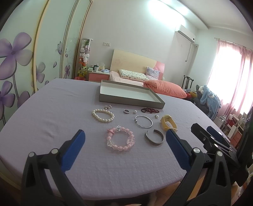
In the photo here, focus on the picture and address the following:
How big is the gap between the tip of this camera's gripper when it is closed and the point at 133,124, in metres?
0.200

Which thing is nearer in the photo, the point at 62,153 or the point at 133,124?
the point at 62,153

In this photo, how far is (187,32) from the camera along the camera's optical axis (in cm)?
201.0

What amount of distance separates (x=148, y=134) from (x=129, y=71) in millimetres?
2167

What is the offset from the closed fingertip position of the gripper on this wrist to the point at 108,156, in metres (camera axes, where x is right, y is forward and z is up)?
(-0.041, 0.068, -0.086)

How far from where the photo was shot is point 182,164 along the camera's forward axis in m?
0.063

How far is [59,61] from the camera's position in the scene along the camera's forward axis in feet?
3.757

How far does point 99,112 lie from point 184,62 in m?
3.479

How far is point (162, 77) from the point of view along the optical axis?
2.636m

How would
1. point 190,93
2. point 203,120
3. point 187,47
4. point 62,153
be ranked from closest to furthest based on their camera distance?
point 62,153 < point 203,120 < point 190,93 < point 187,47

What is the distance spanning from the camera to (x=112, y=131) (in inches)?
10.48

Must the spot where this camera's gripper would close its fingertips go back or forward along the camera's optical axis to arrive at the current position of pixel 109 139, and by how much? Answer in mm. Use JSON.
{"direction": "forward", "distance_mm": 107}

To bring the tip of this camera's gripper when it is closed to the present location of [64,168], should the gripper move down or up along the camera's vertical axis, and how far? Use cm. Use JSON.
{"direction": "down", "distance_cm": 1.8}

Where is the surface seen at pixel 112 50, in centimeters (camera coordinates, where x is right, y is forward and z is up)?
(-32.3, 211.0, 128.6)

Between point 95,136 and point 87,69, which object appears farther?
point 87,69

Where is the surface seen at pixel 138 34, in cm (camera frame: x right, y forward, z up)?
(33.3, 202.1, 175.8)

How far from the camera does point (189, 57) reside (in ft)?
8.570

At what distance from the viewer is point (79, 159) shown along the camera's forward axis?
168mm

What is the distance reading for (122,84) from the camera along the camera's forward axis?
1.978 feet

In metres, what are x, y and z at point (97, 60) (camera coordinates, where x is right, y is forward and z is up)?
(-0.697, 2.138, 1.047)

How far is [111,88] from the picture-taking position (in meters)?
0.552

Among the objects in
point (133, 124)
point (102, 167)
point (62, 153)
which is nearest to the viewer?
point (62, 153)

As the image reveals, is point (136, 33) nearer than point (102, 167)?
No

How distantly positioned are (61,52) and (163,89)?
172.8 cm

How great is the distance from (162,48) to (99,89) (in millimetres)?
2645

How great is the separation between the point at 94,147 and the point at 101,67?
2199 millimetres

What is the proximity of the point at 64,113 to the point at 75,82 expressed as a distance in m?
0.309
